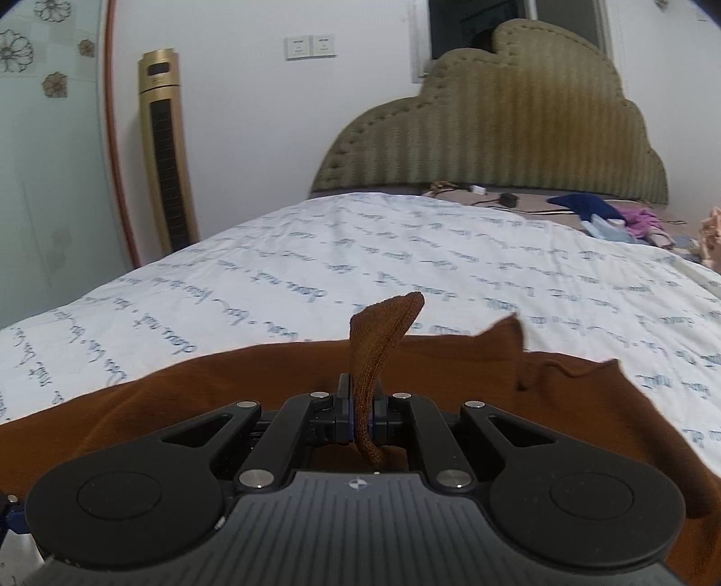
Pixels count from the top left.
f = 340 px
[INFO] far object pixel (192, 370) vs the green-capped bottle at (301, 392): Not in the image.
